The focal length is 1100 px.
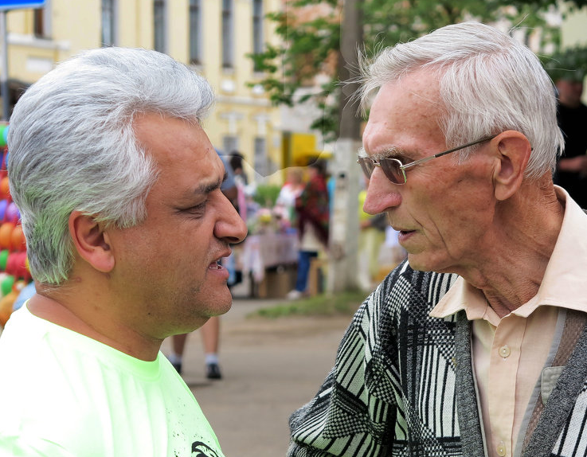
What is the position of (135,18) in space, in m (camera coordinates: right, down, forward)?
(-4.36, -5.77, 30.29)

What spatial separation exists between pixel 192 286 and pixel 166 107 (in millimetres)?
299

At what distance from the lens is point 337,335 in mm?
11480

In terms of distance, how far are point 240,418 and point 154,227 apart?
5.46 metres

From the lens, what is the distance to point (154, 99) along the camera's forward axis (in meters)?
1.78

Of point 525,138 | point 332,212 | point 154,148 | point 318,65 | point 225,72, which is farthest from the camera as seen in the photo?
point 225,72

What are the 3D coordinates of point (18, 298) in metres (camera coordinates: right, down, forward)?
(-1.71, 0.43, 6.81)

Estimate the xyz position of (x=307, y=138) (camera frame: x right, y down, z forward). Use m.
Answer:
(0.49, -3.08, 37.62)

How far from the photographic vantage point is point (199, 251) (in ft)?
6.00

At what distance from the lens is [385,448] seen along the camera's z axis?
7.82 feet

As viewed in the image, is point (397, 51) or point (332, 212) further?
point (332, 212)

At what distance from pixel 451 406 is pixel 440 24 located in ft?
61.9

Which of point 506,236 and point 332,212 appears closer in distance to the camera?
point 506,236

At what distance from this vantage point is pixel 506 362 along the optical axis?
2086mm

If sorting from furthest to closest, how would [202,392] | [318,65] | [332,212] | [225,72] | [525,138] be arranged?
[225,72]
[318,65]
[332,212]
[202,392]
[525,138]

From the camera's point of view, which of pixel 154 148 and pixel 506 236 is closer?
pixel 154 148

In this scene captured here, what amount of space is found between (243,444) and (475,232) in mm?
4479

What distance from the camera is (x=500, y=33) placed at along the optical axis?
2228 mm

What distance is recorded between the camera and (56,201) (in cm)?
174

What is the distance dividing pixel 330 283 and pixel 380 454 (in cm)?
1134

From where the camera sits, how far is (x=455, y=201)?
7.07ft

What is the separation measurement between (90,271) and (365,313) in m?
0.74

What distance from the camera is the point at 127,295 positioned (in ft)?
5.94
